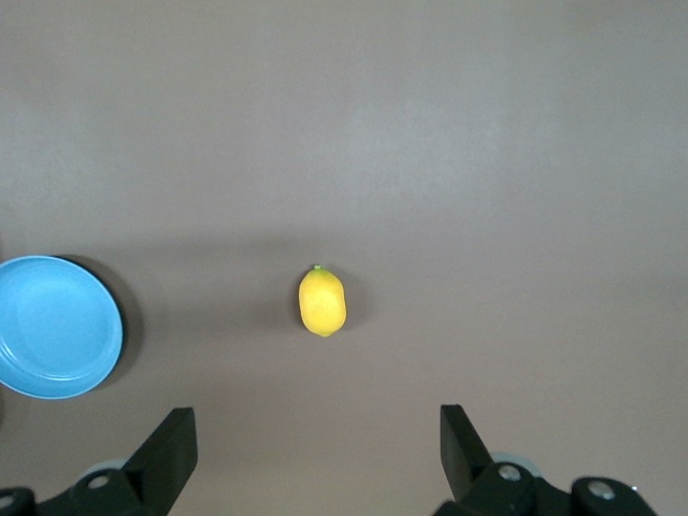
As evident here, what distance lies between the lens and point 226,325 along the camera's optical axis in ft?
1.883

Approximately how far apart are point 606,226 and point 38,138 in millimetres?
762

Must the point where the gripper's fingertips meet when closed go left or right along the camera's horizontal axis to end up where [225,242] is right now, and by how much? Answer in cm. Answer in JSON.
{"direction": "left", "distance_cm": 15.2}

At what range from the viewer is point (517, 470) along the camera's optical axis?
103 millimetres

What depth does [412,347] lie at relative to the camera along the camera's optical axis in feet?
1.919

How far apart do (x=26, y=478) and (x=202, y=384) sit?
29.8cm

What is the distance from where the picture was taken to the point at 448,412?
0.463ft

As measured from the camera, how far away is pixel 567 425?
609mm

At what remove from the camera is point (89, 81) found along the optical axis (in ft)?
1.711

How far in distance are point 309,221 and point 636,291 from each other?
469 mm

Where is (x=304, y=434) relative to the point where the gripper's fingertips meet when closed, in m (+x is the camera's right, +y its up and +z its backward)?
(-0.050, -0.194, -0.437)

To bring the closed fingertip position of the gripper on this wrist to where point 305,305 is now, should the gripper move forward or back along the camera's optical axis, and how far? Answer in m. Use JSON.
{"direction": "forward", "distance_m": 0.350}

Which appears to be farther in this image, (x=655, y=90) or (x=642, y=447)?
(x=642, y=447)

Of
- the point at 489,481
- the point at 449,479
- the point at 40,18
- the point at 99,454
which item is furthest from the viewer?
the point at 99,454

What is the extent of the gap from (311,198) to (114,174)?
10.18 inches

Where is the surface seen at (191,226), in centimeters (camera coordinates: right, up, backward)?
(-20.6, 4.5, -55.2)

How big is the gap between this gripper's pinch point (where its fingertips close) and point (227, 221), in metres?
0.430

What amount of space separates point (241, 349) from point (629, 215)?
56.5 centimetres

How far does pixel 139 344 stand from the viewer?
0.575 metres

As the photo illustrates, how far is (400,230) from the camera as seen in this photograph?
0.559 m

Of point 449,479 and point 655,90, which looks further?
point 655,90

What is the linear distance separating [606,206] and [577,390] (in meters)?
0.266

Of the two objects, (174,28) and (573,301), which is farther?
(573,301)

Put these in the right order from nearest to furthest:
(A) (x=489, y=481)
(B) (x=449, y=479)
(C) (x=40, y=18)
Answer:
(A) (x=489, y=481)
(B) (x=449, y=479)
(C) (x=40, y=18)

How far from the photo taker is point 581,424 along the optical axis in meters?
0.609

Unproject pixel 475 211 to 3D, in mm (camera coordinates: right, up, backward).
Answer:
(173, 65, -558)

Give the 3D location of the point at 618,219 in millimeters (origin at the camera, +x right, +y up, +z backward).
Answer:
(371, 55, -563)
